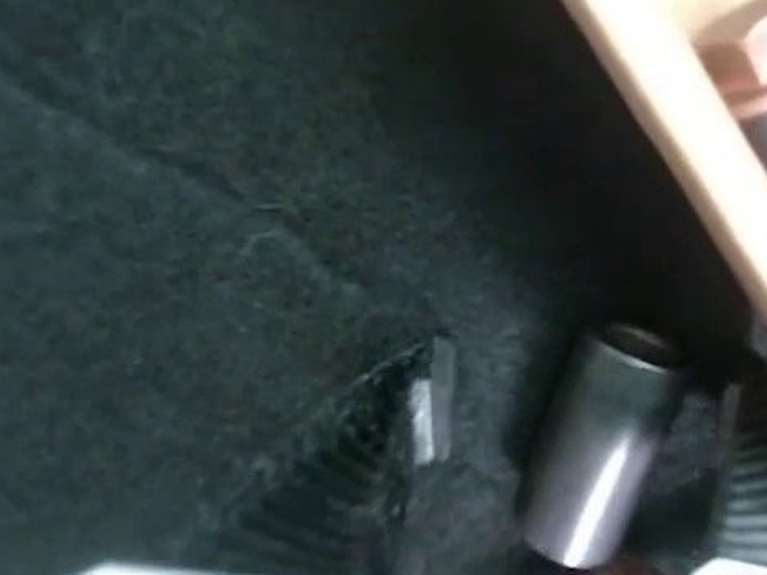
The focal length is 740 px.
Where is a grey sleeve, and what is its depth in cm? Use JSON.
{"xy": [600, 439], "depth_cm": 11.0}
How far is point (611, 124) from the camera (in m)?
0.108
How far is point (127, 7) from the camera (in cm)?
10.2
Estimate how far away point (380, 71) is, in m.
0.105
